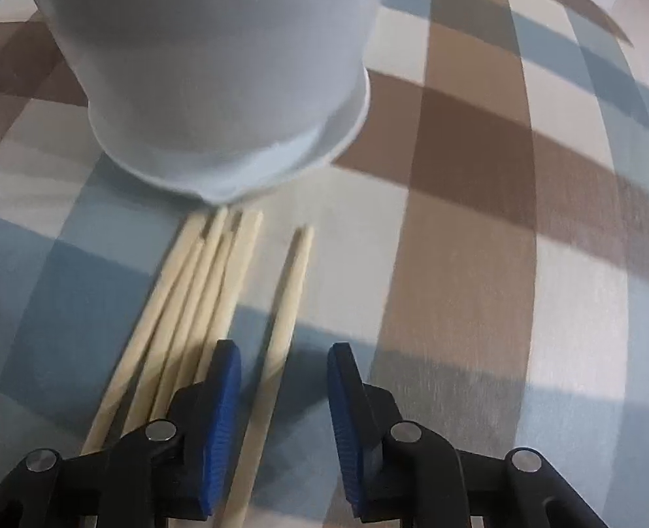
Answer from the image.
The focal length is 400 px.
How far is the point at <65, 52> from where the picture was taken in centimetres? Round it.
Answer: 8
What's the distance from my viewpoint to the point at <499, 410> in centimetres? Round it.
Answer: 13
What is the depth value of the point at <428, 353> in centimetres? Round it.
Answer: 14
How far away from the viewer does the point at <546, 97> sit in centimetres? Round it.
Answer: 20
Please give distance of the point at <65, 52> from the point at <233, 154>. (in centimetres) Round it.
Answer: 6
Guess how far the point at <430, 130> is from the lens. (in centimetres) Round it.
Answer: 17
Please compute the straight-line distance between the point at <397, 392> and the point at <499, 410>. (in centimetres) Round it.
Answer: 4
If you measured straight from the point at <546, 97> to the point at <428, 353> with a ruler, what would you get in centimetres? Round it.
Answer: 17
